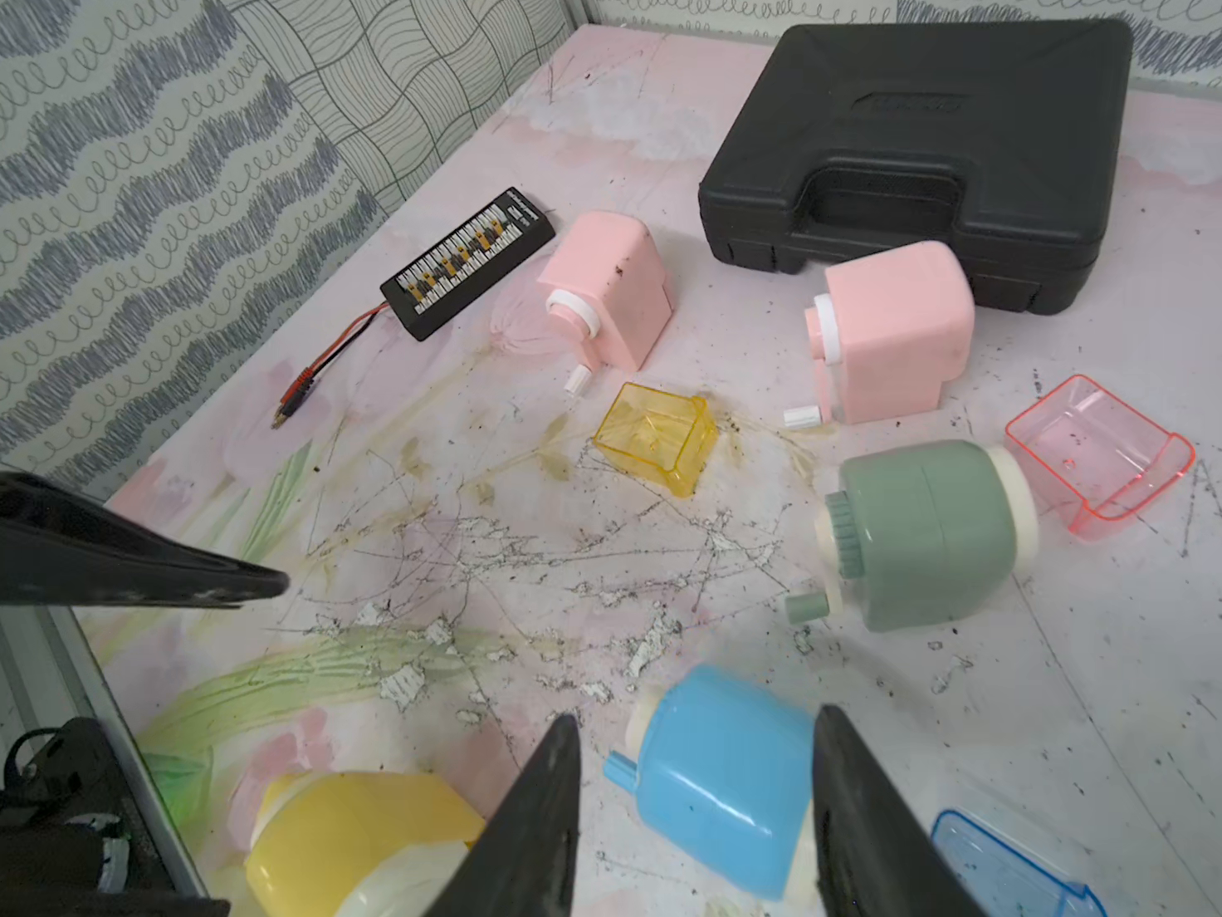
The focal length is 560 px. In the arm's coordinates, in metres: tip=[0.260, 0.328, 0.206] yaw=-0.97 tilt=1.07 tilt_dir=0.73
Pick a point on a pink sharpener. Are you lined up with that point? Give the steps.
Pink sharpener: at (600, 282)
Spot straight below the gripper: (766, 781)
Error right in the image ≈ -0.082 m
Error up in the image ≈ 0.233 m
Image right, in the arm's axes = (cos(yaw), sin(yaw)) = (cos(-0.97), sin(-0.97)) = (0.565, -0.825)
Image up, in the arm's axes = (-sin(yaw), cos(yaw)) = (0.825, 0.565)
Move = error right × image right + error up × image up = -0.082 × (0.565, -0.825) + 0.233 × (0.825, 0.565) = (0.146, 0.199) m
New position = tip + move = (0.260, 0.328) + (0.146, 0.199) = (0.406, 0.527) m
Length of the move = √(0.146² + 0.199²) = 0.247 m
Lined up (within 0.02 m)? 0.247 ≥ 0.02, so no
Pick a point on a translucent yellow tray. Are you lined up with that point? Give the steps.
Translucent yellow tray: at (656, 435)
Spot straight below the gripper: (766, 781)
Error right in the image ≈ -0.059 m
Error up in the image ≈ 0.164 m
Image right, in the arm's axes = (cos(yaw), sin(yaw)) = (cos(-0.97), sin(-0.97)) = (0.565, -0.825)
Image up, in the arm's axes = (-sin(yaw), cos(yaw)) = (0.825, 0.565)
Move = error right × image right + error up × image up = -0.059 × (0.565, -0.825) + 0.164 × (0.825, 0.565) = (0.102, 0.141) m
New position = tip + move = (0.260, 0.328) + (0.102, 0.141) = (0.362, 0.469) m
Length of the move = √(0.102² + 0.141²) = 0.174 m
Lined up (within 0.02 m)? 0.174 ≥ 0.02, so no
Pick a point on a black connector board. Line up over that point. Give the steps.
Black connector board: at (440, 282)
Spot straight below the gripper: (766, 781)
Error right in the image ≈ -0.255 m
Error up in the image ≈ 0.332 m
Image right, in the arm's axes = (cos(yaw), sin(yaw)) = (cos(-0.97), sin(-0.97)) = (0.565, -0.825)
Image up, in the arm's axes = (-sin(yaw), cos(yaw)) = (0.825, 0.565)
Move = error right × image right + error up × image up = -0.255 × (0.565, -0.825) + 0.332 × (0.825, 0.565) = (0.130, 0.398) m
New position = tip + move = (0.260, 0.328) + (0.130, 0.398) = (0.390, 0.726) m
Length of the move = √(0.130² + 0.398²) = 0.419 m
Lined up to begin with (within 0.02 m)? 0.419 ≥ 0.02, so no
